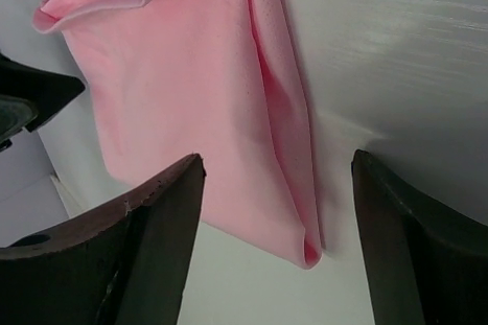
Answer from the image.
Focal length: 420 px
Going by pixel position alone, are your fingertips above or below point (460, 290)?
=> In the 2D image, the fingertips are above point (460, 290).
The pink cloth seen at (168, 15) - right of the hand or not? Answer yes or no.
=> No.
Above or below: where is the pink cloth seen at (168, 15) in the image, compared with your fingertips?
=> The pink cloth seen at (168, 15) appears above the fingertips in the image.
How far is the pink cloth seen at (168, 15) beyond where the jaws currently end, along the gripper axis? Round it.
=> Close to 3 in.
